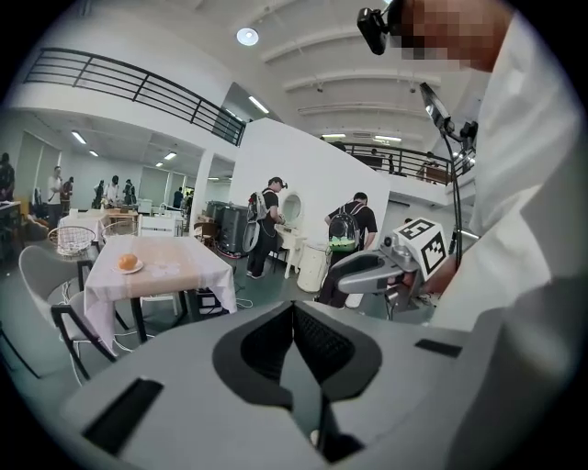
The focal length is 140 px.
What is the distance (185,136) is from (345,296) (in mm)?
4601

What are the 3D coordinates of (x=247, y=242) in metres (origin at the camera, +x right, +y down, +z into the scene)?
(-0.744, 0.138, 2.154)

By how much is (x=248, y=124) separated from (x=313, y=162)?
2.872m

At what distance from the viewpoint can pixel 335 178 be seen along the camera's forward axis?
2462mm

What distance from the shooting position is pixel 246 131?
3603mm

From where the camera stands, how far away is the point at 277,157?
3.067m

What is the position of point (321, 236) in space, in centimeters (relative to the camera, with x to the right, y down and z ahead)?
(51.7, 4.1, 260.9)

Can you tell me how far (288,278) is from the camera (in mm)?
2446

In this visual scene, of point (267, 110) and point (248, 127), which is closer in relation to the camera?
point (248, 127)

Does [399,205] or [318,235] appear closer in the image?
[318,235]

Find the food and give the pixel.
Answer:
[126, 261]

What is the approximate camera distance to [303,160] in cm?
275.5

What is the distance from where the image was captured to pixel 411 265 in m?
0.175

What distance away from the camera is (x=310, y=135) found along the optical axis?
2665mm

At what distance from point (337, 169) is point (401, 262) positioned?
2.674m

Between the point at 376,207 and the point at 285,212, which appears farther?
the point at 285,212

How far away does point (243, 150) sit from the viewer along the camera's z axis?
142.51 inches

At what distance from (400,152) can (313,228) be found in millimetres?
3509
